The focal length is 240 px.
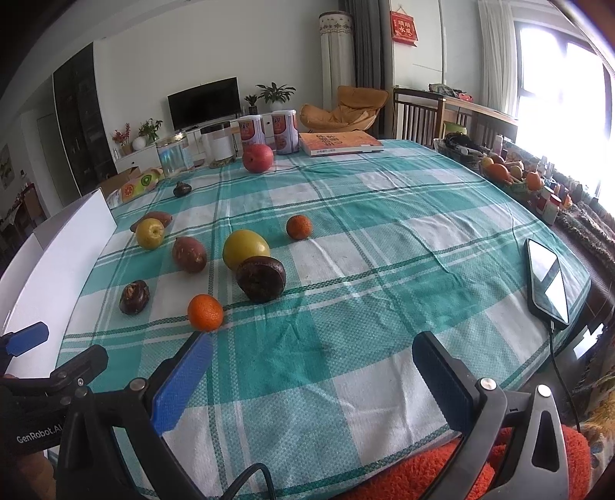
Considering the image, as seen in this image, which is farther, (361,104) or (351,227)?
(361,104)

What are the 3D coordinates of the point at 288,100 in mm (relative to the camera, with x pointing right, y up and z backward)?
(-278, 1987, -2370)

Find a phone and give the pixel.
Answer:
[548,281]

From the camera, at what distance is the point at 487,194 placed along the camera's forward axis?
0.385m

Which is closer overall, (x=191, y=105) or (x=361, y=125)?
(x=361, y=125)

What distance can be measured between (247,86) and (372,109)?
149.6 centimetres

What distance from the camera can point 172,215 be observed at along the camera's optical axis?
377 millimetres

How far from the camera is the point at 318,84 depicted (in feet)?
7.580

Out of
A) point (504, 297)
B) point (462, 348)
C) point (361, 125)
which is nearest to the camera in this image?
point (462, 348)

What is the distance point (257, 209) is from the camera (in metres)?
0.356

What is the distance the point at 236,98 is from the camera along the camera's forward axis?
85.91 inches

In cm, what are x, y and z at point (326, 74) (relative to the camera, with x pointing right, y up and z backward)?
(18.0, 220.1, -208.6)

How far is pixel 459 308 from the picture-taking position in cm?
19.9

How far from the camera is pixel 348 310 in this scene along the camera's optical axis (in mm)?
211

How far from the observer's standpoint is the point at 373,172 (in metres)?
0.443

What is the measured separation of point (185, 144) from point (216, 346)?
0.543 metres

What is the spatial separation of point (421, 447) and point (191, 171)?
2.271ft

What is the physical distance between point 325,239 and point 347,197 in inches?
4.64
